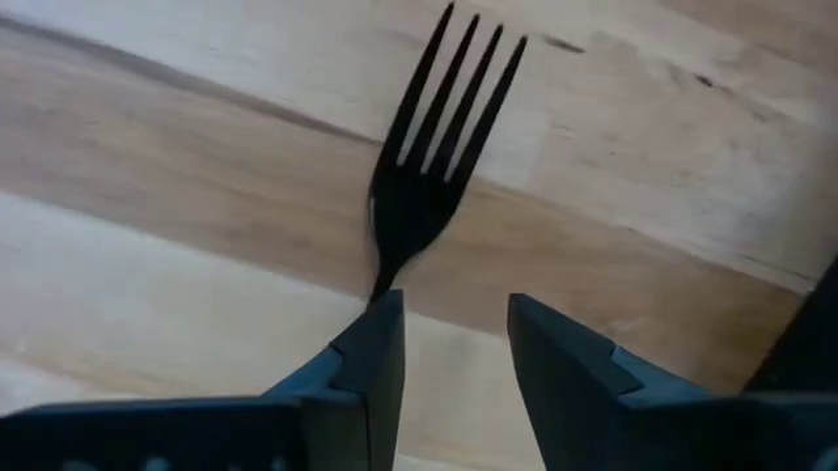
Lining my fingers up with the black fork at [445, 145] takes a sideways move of 6 millimeters left.
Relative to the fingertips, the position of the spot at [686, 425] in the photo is lower.
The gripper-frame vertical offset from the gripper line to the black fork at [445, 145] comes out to 39 millimeters up.
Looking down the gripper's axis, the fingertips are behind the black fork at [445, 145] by 17 millimeters.
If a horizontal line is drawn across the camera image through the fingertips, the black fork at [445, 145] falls above it.
